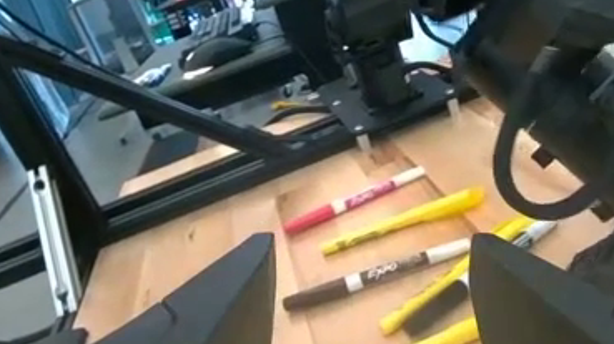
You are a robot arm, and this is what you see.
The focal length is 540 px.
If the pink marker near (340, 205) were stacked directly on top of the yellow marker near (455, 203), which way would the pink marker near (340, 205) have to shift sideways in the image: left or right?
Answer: Right.
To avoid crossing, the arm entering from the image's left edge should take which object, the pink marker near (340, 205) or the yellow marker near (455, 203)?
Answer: The pink marker.
